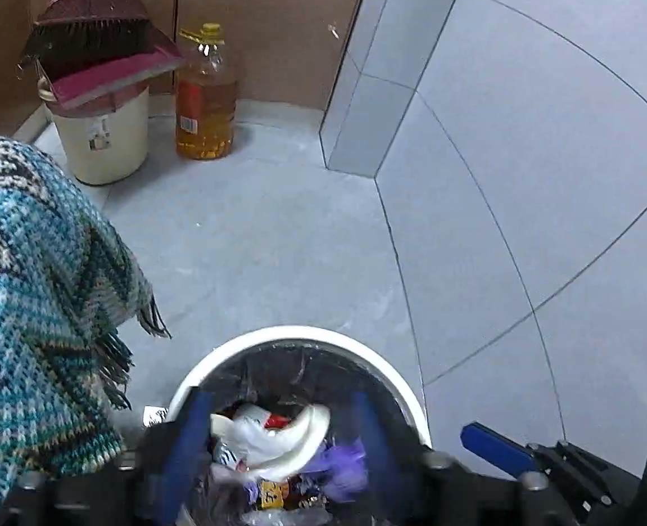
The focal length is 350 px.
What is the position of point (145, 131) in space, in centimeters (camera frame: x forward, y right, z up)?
(71.3, -41.4, 33.1)

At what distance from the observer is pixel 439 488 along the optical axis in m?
0.066

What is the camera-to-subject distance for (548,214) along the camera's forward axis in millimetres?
378

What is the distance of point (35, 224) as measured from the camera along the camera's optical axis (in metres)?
0.107

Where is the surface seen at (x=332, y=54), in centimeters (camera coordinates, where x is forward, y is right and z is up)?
(83.5, 4.1, 58.1)

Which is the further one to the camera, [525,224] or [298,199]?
[298,199]

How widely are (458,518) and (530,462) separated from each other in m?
0.136

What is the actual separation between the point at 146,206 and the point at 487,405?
2.512 feet

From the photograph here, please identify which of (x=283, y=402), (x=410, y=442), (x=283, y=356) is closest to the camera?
(x=410, y=442)

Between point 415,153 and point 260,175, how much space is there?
0.383 metres

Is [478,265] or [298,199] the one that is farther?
[298,199]

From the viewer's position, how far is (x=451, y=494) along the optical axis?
62 mm

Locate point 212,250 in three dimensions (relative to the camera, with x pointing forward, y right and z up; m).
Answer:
(0.674, -0.222, 0.028)

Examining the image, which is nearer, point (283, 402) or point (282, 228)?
point (283, 402)

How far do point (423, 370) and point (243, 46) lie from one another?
2.933 feet

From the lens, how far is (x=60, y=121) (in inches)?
20.87

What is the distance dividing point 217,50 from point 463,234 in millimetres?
640

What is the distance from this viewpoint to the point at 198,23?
693 mm

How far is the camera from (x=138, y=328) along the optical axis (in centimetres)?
52.9

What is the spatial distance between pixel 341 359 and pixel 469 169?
41.8cm

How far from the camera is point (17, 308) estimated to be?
3.34 inches

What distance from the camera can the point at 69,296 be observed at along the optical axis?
14.6 cm

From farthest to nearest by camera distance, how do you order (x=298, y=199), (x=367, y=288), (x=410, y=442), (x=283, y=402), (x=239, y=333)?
(x=298, y=199) > (x=367, y=288) > (x=239, y=333) > (x=283, y=402) > (x=410, y=442)
